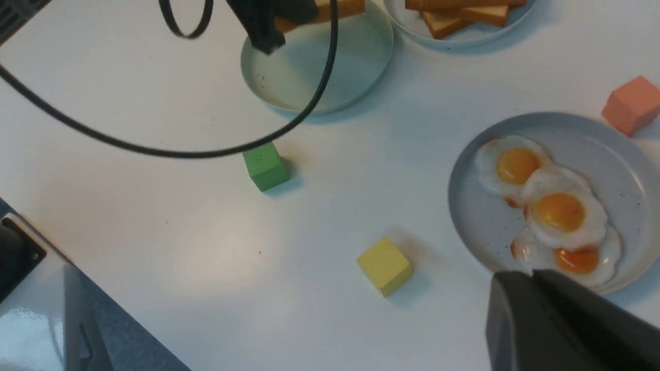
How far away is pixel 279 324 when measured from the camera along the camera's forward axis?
17.58 inches

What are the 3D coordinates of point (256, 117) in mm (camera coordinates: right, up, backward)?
(-101, 92, -565)

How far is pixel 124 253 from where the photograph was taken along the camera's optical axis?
0.518 meters

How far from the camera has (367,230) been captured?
47.1cm

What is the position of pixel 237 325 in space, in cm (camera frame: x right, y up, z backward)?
(-10.0, -12.8, -45.5)

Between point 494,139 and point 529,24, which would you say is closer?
point 494,139

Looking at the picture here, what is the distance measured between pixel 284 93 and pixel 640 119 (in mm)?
371

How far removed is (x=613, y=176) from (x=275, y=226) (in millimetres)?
333

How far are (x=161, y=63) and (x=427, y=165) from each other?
398mm

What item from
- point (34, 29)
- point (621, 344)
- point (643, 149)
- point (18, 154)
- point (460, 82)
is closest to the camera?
point (621, 344)

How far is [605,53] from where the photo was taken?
0.508m

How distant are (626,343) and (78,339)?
0.603 meters

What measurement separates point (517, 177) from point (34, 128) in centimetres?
61.9

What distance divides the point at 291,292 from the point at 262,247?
0.198 ft

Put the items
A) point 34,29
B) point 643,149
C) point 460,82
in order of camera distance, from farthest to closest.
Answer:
point 34,29 > point 460,82 > point 643,149

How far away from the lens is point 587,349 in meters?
0.083

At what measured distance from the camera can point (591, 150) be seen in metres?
0.457

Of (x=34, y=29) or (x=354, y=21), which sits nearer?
(x=354, y=21)

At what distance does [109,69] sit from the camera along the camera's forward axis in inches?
26.04

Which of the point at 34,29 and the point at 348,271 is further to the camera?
the point at 34,29

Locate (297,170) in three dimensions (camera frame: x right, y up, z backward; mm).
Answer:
(-47, 26, -520)

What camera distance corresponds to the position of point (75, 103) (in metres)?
0.643

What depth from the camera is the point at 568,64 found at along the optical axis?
511mm
